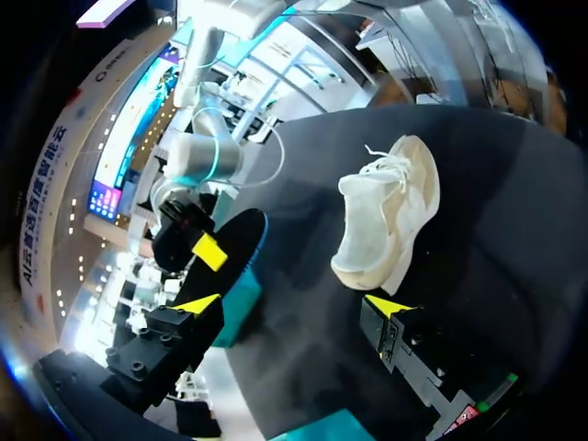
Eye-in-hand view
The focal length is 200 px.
What's the distance from my viewpoint to the insole at pixel (x=234, y=241)?
A. 40.2 centimetres
B. 20.8 centimetres
C. 10.7 centimetres
B
Estimate how far from the lens the surface at (x=308, y=68) is.
A. 522.9 centimetres
B. 258.7 centimetres
B
Estimate depth: the surface at (x=376, y=78).
A. 154.2 centimetres
B. 91.2 centimetres
A
So which is further, the surface at (x=155, y=254) or the surface at (x=217, y=310)?
A. the surface at (x=217, y=310)
B. the surface at (x=155, y=254)
B
the surface at (x=337, y=336) further from lens than the surface at (x=250, y=86)
A. Yes
B. No
B
How far are the surface at (x=250, y=86) and the insole at pixel (x=234, y=241) from each other?
A. 856.6 centimetres
B. 268.0 centimetres
C. 479.2 centimetres
C
